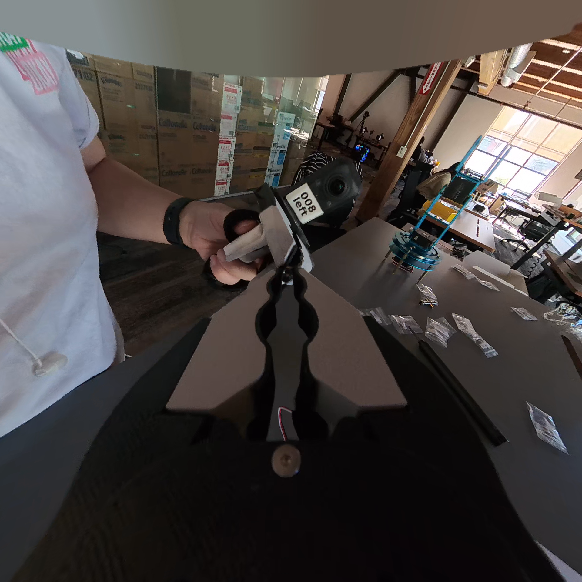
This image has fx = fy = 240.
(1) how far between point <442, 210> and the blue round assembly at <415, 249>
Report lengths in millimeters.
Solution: They're about 2325 millimeters apart.
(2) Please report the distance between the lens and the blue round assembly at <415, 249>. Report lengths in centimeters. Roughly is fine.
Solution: Somewhere near 55 centimeters.
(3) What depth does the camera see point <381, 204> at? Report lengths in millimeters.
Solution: Point <381, 204> sits about 3675 millimeters away.
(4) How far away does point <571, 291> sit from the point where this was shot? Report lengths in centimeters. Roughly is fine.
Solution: Point <571, 291> sits about 205 centimeters away.
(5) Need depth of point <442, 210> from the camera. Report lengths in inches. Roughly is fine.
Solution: Maybe 95 inches.
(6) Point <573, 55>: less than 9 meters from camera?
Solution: Yes
